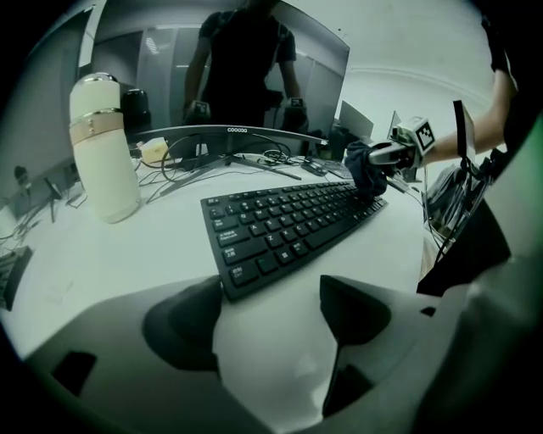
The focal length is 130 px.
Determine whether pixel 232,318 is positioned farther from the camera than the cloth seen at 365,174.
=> Nope.
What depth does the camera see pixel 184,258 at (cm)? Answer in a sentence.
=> Seen from the camera, pixel 184,258 lies at a depth of 11.1 centimeters.
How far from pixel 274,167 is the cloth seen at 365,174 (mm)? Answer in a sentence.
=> The real-world distance between the cloth seen at 365,174 and pixel 274,167 is approximately 265 millimeters.
